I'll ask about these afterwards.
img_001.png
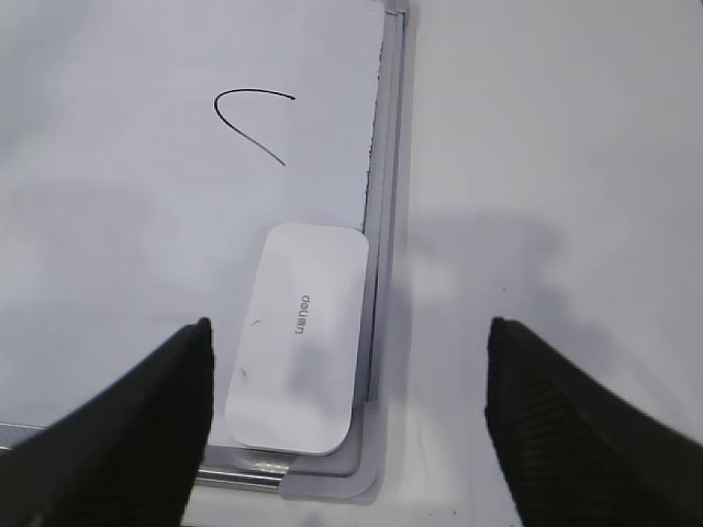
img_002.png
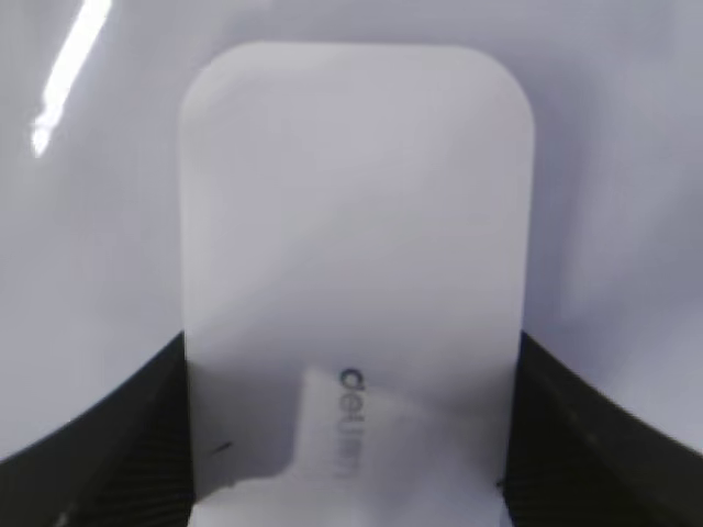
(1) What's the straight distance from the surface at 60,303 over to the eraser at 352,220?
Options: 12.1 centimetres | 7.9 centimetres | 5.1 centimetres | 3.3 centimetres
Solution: 7.9 centimetres
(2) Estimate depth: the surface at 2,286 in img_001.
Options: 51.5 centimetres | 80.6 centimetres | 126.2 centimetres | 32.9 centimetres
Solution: 32.9 centimetres
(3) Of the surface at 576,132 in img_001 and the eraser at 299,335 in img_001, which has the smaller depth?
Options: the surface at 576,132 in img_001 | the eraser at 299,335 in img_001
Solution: the eraser at 299,335 in img_001
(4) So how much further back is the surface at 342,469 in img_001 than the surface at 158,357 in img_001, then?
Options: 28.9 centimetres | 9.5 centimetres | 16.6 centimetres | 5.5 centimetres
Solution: 16.6 centimetres
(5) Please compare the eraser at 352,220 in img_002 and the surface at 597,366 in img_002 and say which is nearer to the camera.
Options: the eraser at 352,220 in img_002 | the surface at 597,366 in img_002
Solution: the eraser at 352,220 in img_002
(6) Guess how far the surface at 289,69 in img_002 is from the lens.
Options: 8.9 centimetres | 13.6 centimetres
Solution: 8.9 centimetres
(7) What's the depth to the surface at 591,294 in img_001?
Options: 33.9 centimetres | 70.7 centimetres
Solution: 33.9 centimetres
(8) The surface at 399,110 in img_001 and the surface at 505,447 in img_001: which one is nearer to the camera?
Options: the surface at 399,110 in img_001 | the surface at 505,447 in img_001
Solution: the surface at 505,447 in img_001
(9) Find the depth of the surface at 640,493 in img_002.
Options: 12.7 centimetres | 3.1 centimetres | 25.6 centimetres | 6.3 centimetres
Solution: 6.3 centimetres
